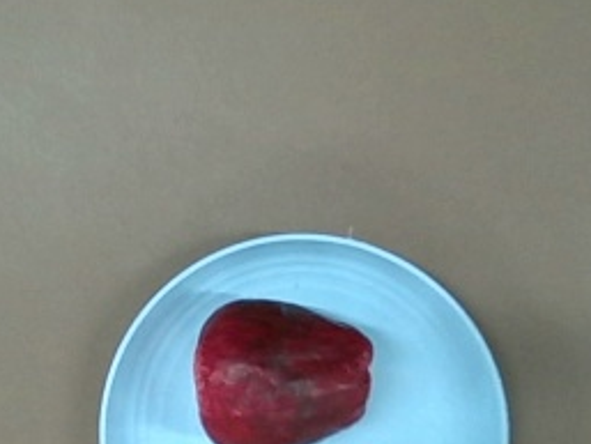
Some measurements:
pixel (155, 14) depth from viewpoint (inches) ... 17.8
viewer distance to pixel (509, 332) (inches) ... 17.8
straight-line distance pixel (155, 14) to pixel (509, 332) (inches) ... 9.4
